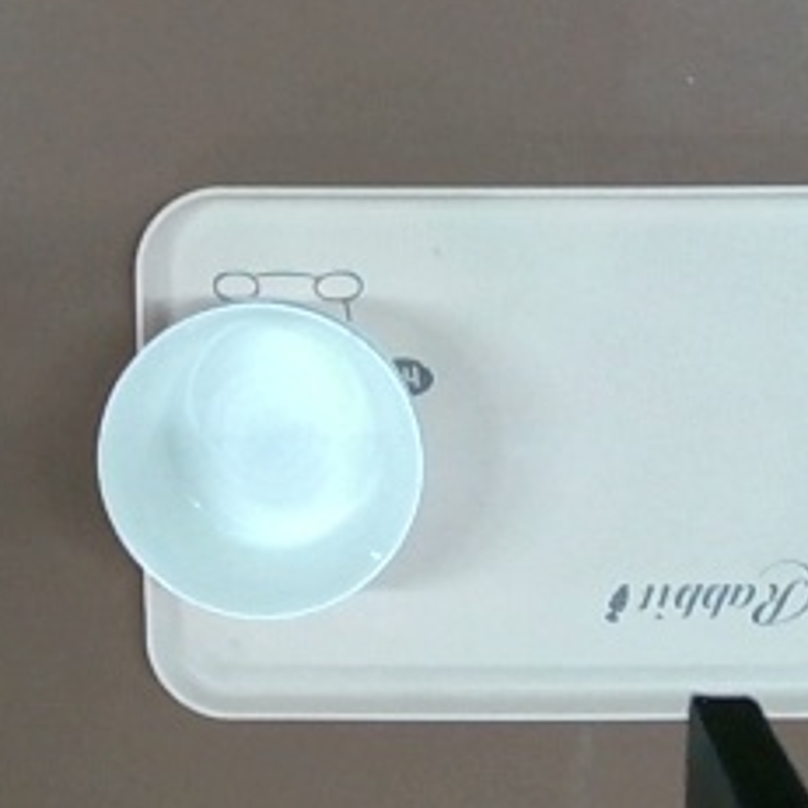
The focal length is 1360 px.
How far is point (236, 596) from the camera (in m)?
0.511
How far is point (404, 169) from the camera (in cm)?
53.9
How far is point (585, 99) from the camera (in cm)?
53.5
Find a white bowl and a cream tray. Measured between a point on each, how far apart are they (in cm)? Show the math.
White bowl: at (253, 466), depth ≈ 53.6 cm
Cream tray: at (718, 410), depth ≈ 54.7 cm
Gap in the image plane ≈ 18.8 cm
Depth gap = 54.7 - 53.6 = 1.1 cm
Straight-line distance = √(gap in the image plane² + depth gap²) = √(18.8² + 1.1²) = 18.8 cm
